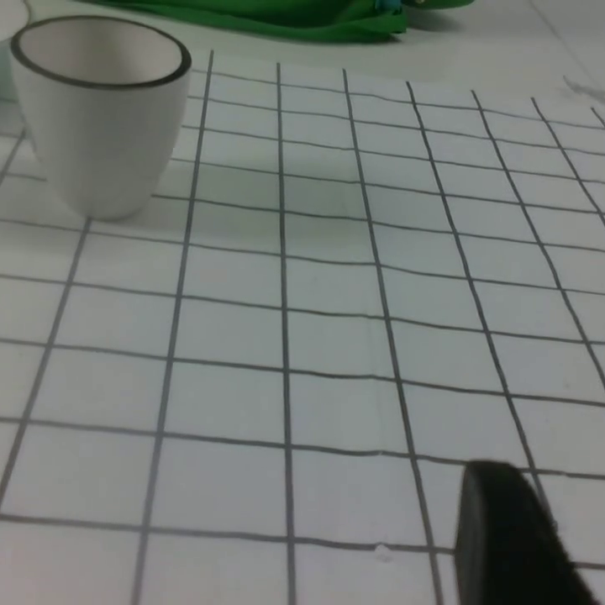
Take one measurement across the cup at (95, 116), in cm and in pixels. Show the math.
Physical size ≈ 6.7 cm
Edge pixels: (21, 106), (179, 128)
Size in the image = √((179 - 21)² + (128 - 106)²) = 160 px
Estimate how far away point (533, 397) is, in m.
0.322
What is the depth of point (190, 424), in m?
0.282
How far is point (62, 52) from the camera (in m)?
0.356
